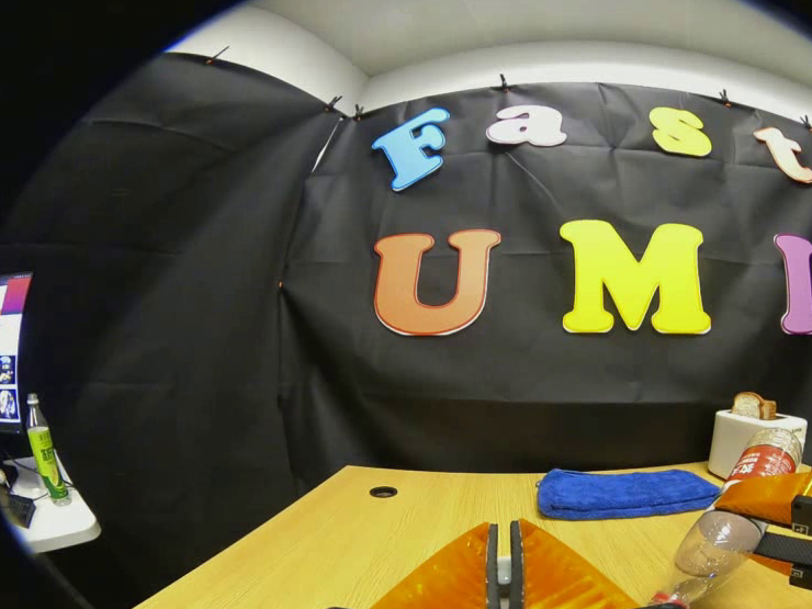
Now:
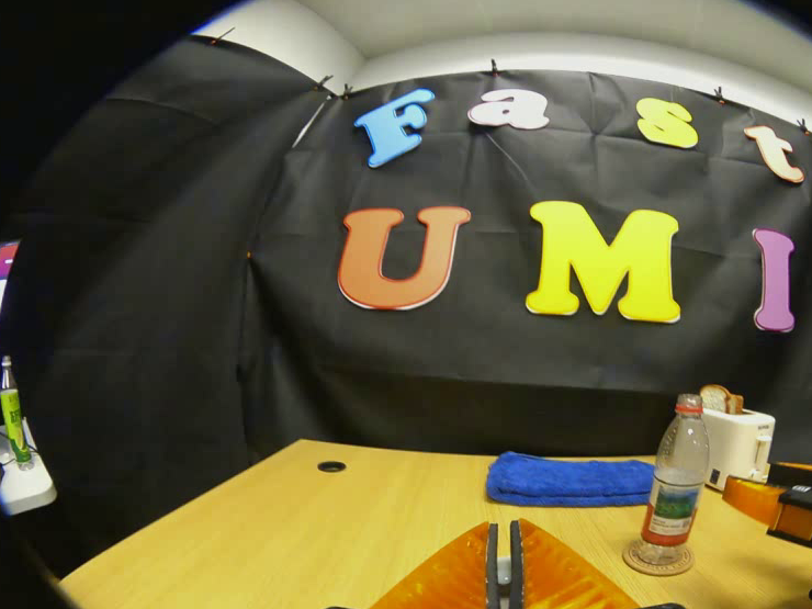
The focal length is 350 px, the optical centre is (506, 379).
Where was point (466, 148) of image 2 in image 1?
[489, 169]
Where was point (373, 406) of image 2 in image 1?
[419, 430]
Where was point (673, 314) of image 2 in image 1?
[704, 325]
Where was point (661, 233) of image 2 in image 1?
[687, 245]
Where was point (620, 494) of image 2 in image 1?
[665, 503]
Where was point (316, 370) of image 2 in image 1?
[359, 396]
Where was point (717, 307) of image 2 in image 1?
[745, 315]
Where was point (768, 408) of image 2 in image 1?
[799, 411]
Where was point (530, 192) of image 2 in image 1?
[557, 212]
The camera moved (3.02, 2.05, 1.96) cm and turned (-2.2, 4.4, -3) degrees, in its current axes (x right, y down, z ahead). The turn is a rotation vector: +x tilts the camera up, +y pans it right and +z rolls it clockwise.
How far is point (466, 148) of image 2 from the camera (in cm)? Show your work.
Same point in image 1: (489, 169)
Lens distortion: too large to triangulate
Depth: about 70.0 cm
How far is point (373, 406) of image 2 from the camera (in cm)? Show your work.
Same point in image 1: (419, 430)
Lens distortion: too large to triangulate
Depth: about 68.8 cm
